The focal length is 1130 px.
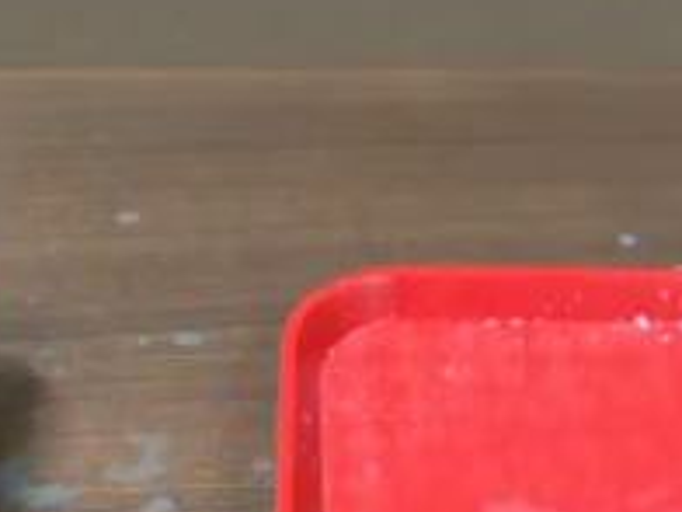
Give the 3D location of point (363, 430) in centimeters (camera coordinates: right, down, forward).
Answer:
(0.7, 5.5, 36.5)

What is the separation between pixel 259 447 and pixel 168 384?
0.044 meters

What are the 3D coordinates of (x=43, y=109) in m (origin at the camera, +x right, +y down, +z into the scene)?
(-0.147, -0.073, 0.560)

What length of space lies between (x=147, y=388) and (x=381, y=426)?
0.080 meters

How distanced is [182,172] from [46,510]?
0.206 m

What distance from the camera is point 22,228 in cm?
46.7

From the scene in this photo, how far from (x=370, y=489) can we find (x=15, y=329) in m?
0.149

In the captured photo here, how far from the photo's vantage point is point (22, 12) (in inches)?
23.28

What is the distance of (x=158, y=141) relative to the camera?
534 millimetres

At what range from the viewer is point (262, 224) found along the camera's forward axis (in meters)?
0.475

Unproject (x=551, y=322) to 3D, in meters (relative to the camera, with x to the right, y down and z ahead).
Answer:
(0.077, 0.024, 0.415)

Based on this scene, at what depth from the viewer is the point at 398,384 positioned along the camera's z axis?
38.4 centimetres

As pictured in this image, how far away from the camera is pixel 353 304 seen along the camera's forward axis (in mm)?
408

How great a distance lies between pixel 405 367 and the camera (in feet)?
1.283

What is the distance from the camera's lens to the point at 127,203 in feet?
1.595

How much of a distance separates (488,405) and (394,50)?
29.2cm

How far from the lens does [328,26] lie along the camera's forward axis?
0.608 metres
